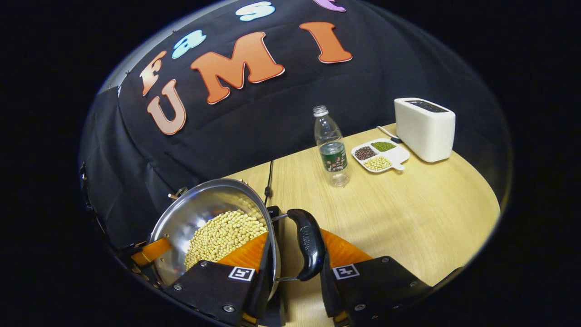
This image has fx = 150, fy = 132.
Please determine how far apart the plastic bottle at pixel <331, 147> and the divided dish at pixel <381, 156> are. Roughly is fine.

19 centimetres.

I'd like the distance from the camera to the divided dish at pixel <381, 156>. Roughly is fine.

37 centimetres.

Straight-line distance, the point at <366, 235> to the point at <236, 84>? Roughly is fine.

68 centimetres.

